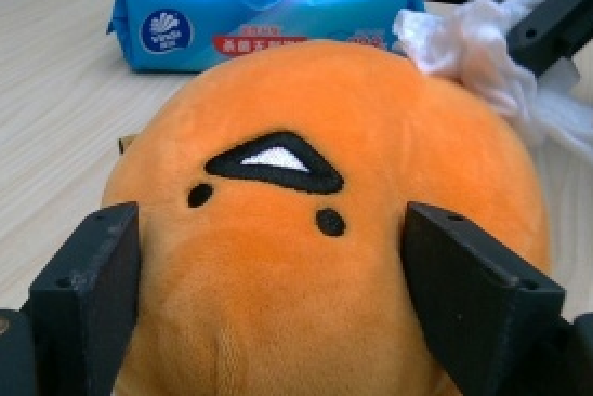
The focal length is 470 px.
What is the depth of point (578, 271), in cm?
18.8
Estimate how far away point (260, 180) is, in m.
0.09
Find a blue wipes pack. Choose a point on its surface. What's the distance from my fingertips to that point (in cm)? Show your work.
Where the fingertips would meet: at (269, 236), depth: about 11.4 cm
Blue wipes pack: at (215, 3), depth: about 29.4 cm
Ahead = object depth - fingertip depth = 29.4 - 11.4 = 18.0 cm
Right of the fingertips: about -1.9 cm
Down from the fingertips: about -13.5 cm
Distance = sqrt(ahead^2 + right^2 + down^2) = sqrt(18.0^2 + (-1.9)^2 + (-13.5)^2) = 22.6 cm
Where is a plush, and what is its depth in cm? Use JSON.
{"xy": [282, 373], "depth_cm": 7.4}
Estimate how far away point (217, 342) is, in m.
0.08
